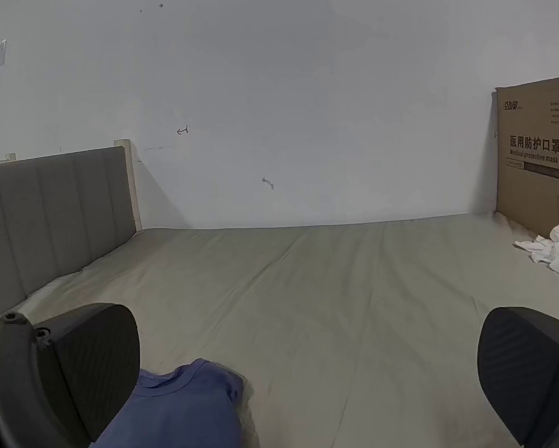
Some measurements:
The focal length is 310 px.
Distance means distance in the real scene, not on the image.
**How far off is the point at (x=321, y=287) from the point at (x=366, y=426)?**
The 3D distance between the point at (x=366, y=426) and the point at (x=321, y=287) comes to 39.0cm.

**How far off is the point at (x=158, y=130) from the point at (x=465, y=100)?**
The 3D distance between the point at (x=465, y=100) and the point at (x=158, y=130) comes to 123.7cm.

**How far off is the point at (x=96, y=61) from the point at (x=463, y=233)?**
The 3D distance between the point at (x=463, y=233) and the point at (x=96, y=61) comes to 163.9cm.

**Which is farther from the spot the photo was taken from, the point at (x=476, y=13) or the point at (x=96, y=61)?**
Between the point at (x=476, y=13) and the point at (x=96, y=61), the object deeper in the scene is the point at (x=96, y=61).

**How far is the point at (x=158, y=130) from me, looking through this camera?**
Relative to the camera, the point at (x=158, y=130) sits at a depth of 116.2cm.

**Which lies at the greater depth: the point at (x=321, y=287) or the point at (x=465, y=100)?**
Of the point at (x=321, y=287) and the point at (x=465, y=100), the more distant from the viewpoint is the point at (x=465, y=100).

